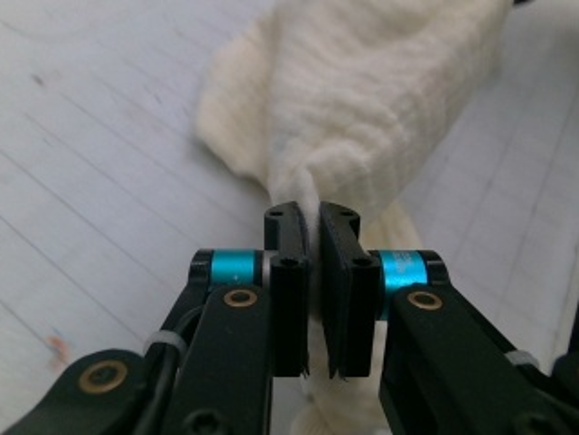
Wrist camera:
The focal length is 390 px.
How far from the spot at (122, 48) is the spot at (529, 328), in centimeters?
23.8 centimeters.
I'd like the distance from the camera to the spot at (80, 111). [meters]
0.181 meters.
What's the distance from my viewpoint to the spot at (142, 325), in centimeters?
13.3 centimeters.
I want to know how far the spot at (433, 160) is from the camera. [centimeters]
20.4 centimeters.
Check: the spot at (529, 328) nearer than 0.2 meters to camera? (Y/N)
Y.
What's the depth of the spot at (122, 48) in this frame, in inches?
8.3 inches.
